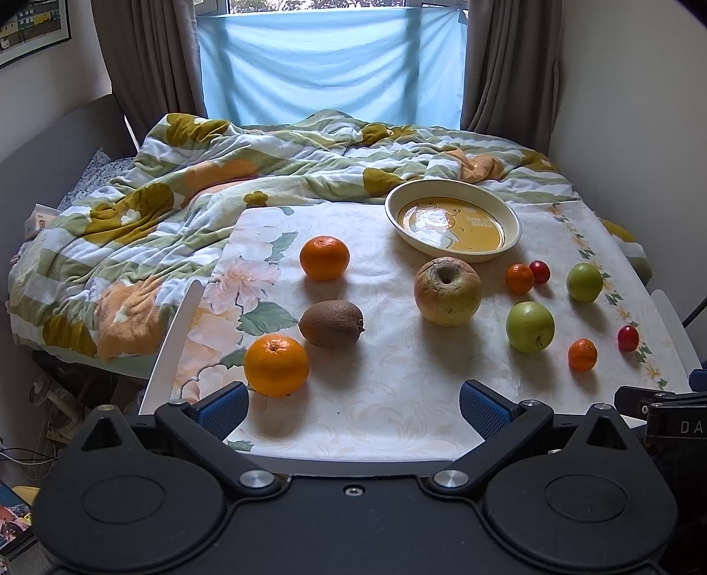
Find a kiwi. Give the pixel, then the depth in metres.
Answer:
(332,323), 0.303 metres

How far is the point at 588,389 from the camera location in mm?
282

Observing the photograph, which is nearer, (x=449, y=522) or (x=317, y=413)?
(x=449, y=522)

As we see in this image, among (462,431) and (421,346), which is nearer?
(462,431)

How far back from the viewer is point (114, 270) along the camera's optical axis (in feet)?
2.27

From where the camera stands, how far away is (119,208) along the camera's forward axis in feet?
2.63

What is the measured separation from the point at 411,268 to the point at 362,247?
0.244 feet

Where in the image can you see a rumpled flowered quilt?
[146, 208]

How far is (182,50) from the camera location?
3.161 ft

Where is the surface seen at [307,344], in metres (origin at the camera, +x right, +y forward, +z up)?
(-0.047, 0.332, -0.036)

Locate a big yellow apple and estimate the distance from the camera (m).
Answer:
(447, 292), 0.305 m

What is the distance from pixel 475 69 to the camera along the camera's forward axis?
1.12 meters

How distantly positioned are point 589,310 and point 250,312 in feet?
1.40

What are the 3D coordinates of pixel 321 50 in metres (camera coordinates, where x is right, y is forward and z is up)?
(-0.153, 1.190, 1.212)

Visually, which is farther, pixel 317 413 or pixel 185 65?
pixel 185 65

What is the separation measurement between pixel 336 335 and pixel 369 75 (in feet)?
4.97

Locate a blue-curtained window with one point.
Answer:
[332, 67]

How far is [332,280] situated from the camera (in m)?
0.39

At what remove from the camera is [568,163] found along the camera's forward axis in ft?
3.66

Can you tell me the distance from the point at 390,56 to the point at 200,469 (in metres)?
1.70

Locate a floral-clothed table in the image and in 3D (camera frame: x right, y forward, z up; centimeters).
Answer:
(380, 398), at (2.4, 29.2, -8.1)

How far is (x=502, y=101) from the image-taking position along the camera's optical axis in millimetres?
1192
